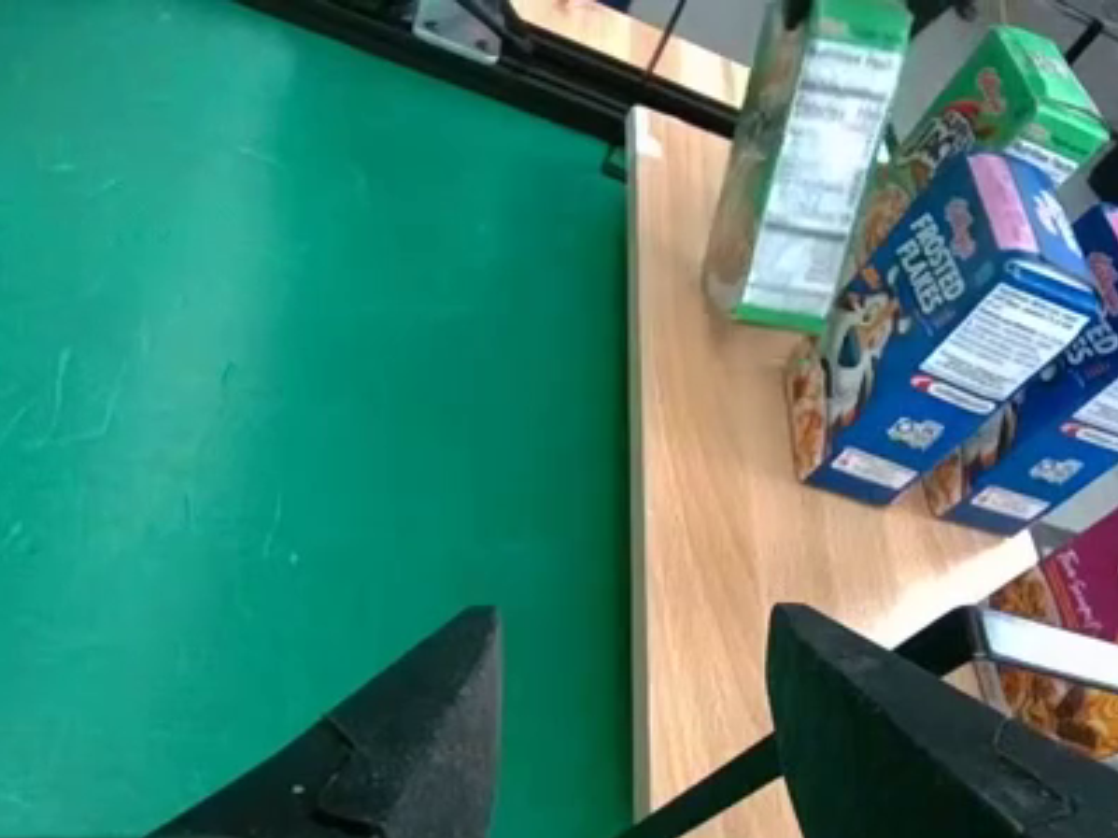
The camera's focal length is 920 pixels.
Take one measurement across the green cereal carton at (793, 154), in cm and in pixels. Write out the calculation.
Real span ≈ 5.4 cm
Edges: (736, 139), (866, 173)
Apparent span = sqrt((866 - 736)^2 + (173 - 139)^2) = 134 px
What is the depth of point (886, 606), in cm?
35.3
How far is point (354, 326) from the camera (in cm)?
39.3
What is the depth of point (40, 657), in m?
0.270
